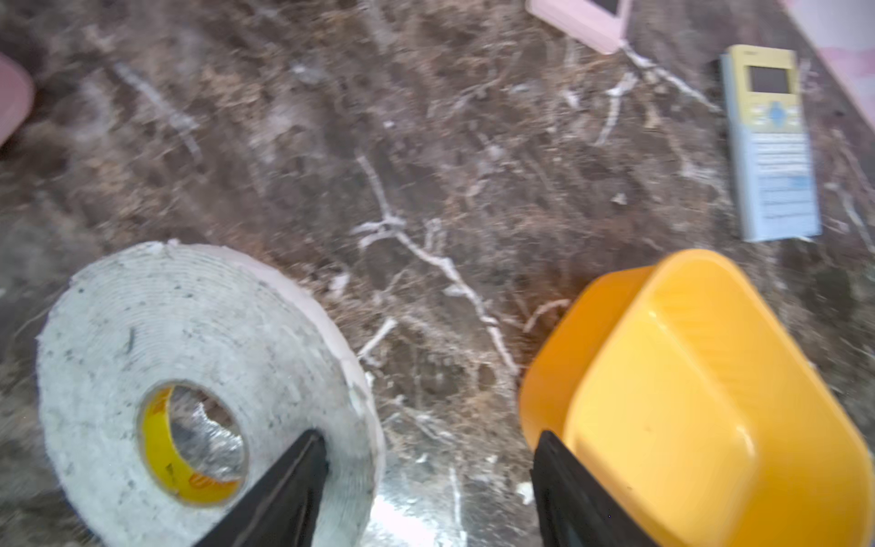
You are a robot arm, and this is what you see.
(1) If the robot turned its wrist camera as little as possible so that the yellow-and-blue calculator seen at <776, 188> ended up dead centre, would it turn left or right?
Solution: right
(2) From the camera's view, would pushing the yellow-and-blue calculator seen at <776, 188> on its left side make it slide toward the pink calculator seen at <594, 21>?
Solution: no
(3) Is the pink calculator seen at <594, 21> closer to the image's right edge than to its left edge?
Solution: yes
